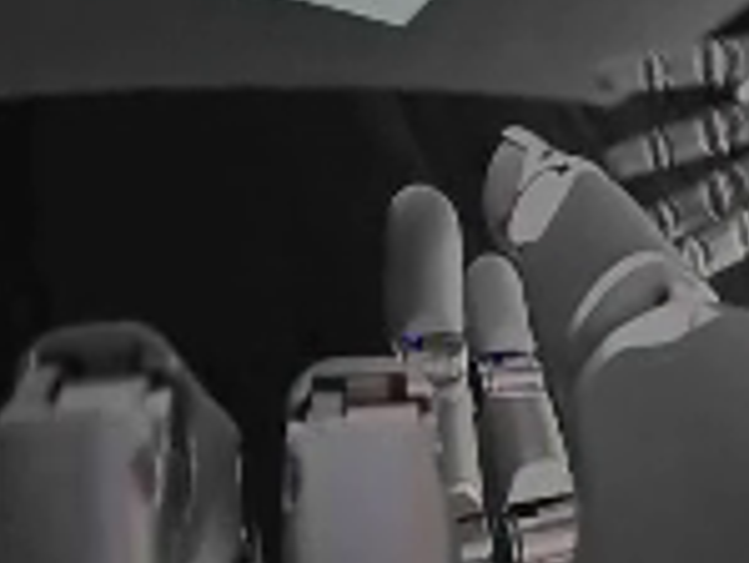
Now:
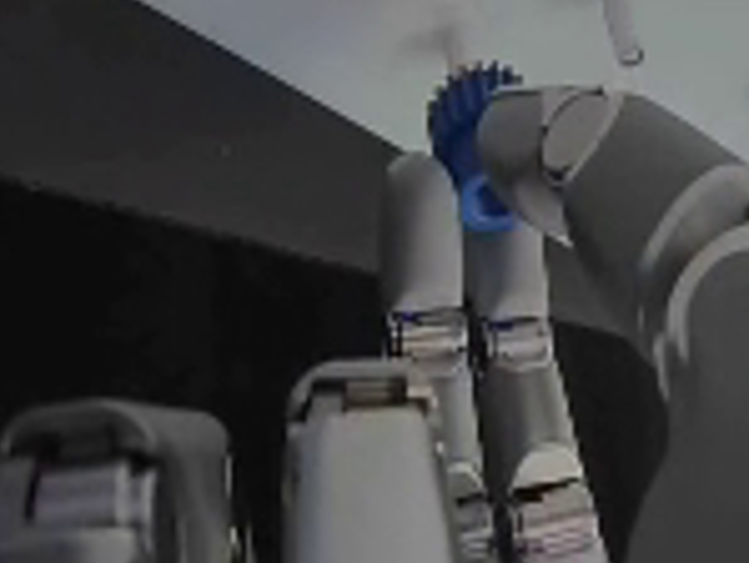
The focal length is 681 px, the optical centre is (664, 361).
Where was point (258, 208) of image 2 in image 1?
[148, 56]
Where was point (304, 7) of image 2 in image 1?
out of view
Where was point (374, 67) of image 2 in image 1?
out of view
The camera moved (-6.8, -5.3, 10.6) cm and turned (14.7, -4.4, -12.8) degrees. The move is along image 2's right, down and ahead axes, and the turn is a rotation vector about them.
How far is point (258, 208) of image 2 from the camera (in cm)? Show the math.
In image 1: (148, 56)
Lens distortion: too large to triangulate
Depth ≈ 18.8 cm
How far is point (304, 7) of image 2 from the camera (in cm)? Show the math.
In image 1: out of view, so can't triangulate
Depth ≈ 12.3 cm
